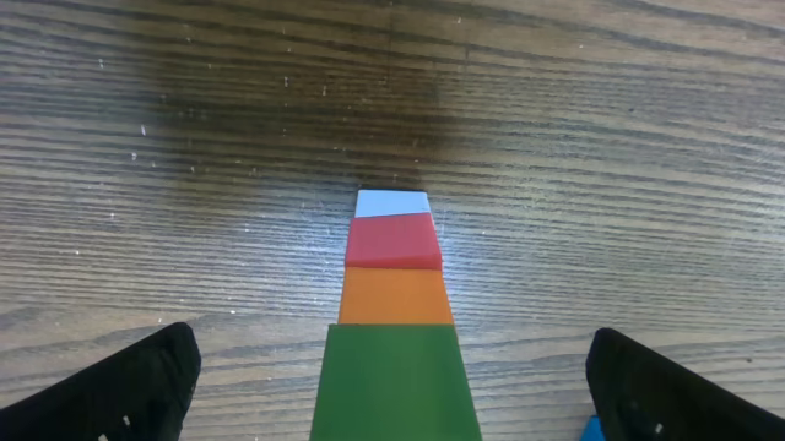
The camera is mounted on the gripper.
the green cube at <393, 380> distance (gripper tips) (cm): 2.5
